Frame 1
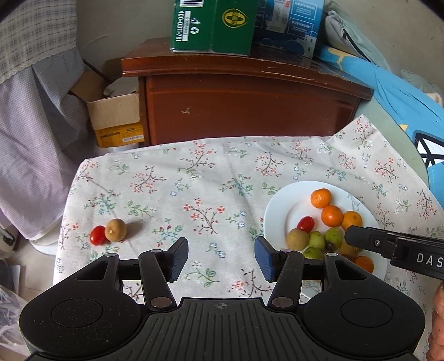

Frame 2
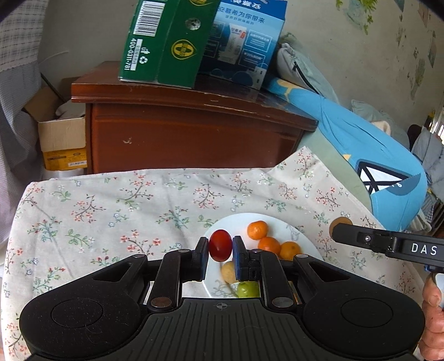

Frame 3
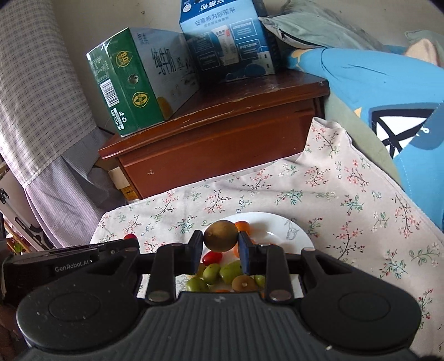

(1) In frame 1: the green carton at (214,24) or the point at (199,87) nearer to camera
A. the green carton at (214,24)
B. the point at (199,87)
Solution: A. the green carton at (214,24)
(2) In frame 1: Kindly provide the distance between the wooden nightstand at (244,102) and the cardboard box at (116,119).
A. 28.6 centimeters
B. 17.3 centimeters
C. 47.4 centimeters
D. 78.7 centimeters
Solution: A. 28.6 centimeters
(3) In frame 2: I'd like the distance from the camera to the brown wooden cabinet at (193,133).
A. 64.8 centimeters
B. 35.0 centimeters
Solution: B. 35.0 centimeters
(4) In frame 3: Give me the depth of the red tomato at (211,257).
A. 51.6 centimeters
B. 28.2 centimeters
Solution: B. 28.2 centimeters
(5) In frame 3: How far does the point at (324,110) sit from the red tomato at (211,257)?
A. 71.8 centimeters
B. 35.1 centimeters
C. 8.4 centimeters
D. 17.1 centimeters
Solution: B. 35.1 centimeters
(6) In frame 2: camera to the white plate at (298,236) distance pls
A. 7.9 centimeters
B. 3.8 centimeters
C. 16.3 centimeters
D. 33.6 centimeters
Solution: D. 33.6 centimeters
